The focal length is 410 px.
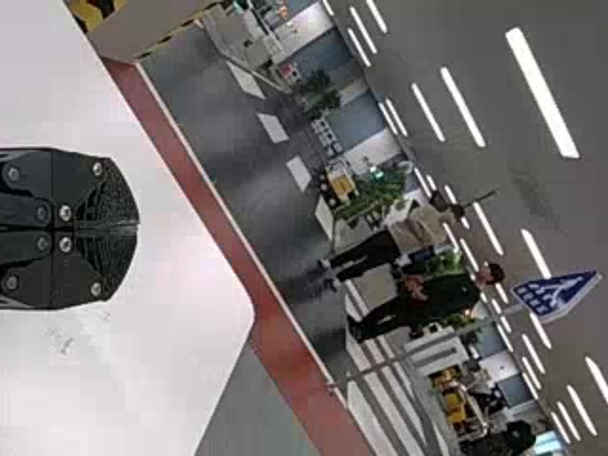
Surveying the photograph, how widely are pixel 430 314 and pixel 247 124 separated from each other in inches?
131.64

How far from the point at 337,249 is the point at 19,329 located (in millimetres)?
6803

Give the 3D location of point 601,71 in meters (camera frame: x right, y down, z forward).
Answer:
(1.995, -1.057, 2.896)

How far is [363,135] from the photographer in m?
12.61

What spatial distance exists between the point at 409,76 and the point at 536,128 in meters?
4.46

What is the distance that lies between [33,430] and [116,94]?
0.44m

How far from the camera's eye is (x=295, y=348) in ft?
10.10

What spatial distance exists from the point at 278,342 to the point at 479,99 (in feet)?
14.08

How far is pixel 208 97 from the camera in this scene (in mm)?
4374

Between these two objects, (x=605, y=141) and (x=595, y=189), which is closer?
(x=605, y=141)

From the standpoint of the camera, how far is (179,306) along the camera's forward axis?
425 millimetres

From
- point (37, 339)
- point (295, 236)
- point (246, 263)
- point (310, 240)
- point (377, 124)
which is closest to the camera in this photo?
point (37, 339)

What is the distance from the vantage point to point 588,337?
21.080 feet

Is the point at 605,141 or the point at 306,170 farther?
the point at 306,170

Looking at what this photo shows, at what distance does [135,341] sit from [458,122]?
7.17 m

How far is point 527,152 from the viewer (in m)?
4.87

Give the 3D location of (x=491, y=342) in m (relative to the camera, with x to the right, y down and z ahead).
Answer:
(6.271, 3.880, 14.314)

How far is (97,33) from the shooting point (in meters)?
2.21

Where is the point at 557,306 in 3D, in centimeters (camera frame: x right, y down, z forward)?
(158.5, 49.6, 268.7)

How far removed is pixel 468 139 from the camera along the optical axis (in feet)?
22.46

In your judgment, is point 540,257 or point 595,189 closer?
point 595,189

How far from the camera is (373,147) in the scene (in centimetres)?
1268.7

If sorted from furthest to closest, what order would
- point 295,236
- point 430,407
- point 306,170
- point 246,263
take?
1. point 306,170
2. point 430,407
3. point 295,236
4. point 246,263
